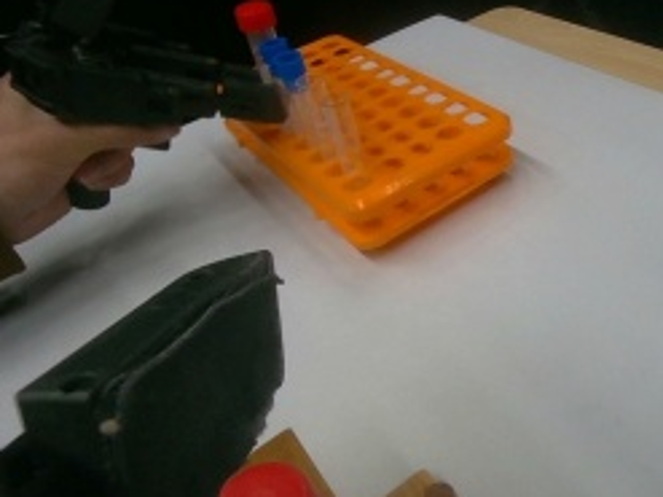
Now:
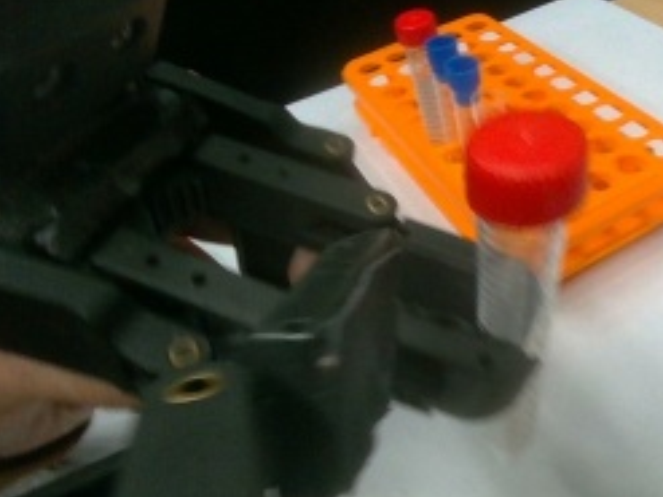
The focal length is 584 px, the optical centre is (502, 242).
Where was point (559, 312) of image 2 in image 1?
[396, 265]
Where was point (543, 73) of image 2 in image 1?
[385, 76]
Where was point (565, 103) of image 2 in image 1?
[400, 95]
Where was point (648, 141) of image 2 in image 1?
[466, 115]
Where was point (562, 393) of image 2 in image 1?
[401, 321]
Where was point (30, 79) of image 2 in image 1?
moved
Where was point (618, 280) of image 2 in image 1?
[453, 232]
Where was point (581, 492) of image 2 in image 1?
[413, 391]
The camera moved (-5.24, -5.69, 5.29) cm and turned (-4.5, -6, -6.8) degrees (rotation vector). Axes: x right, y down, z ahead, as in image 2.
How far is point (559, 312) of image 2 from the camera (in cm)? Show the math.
Match in image 1: (396, 265)
Lens distortion: small
Corrected for the turn = (396, 265) rotated by (4.5, 6, 6.8) degrees = (459, 210)
Disparity in y = 210 - 312 = -102 px
Pixels from centre = 210 - 242 = -32 px
Depth = (focal length * move down - pixels from centre * move ahead) / disparity = (584 * (-5.69) - (-32) * 5.29) / (-102) = (-3322.96 - (-169.28)) / (-102) = -3153.68 / (-102) = 30.9 cm
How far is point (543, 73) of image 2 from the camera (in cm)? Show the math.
Match in image 1: (385, 76)
Lens distortion: small
Corrected for the turn = (385, 76) rotated by (4.5, 6, 6.8) degrees = (469, 19)
Disparity in x = 469 - 543 = -74 px
Pixels from centre = 469 - 502 = -33 px
Depth = (focal length * move right - pixels from centre * move ahead) / disparity = (584 * (-5.24) - (-33) * 5.29) / (-74) = (-3060.16 - (-174.57)) / (-74) = -2885.59 / (-74) = 39.0 cm
